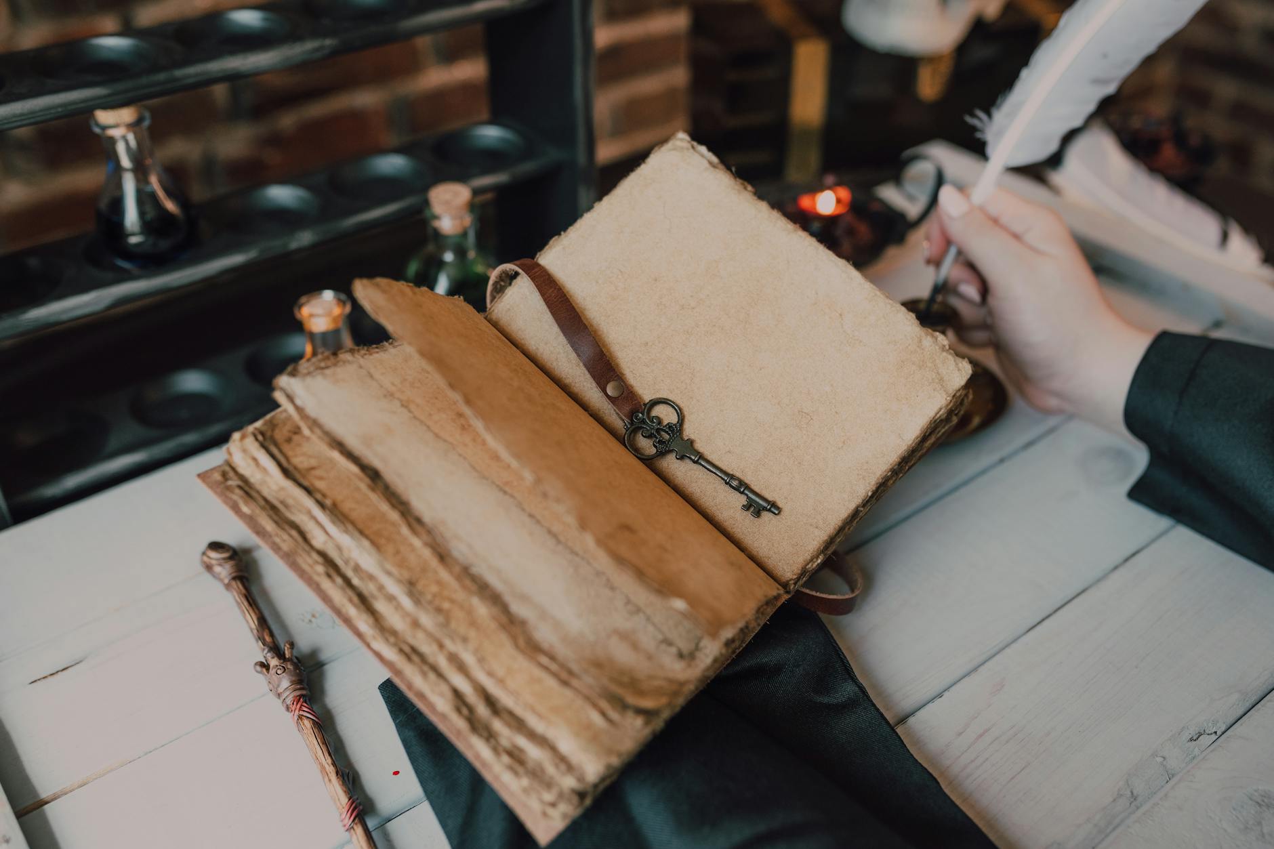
Range to the wooden wand in cm? Around 63.6 cm.
Estimate depth: the glass flask with dark liquid @ (137, 194). Answer in cm. Around 77.6 cm.
What's the camera depth reading for the spot at (7, 552) in cm? Around 71.5 cm.
Camera distance of the spot at (404, 162) in cm? Around 89.1 cm.
What's the camera depth reading for the spot at (19, 383) in cm? Around 87.4 cm.
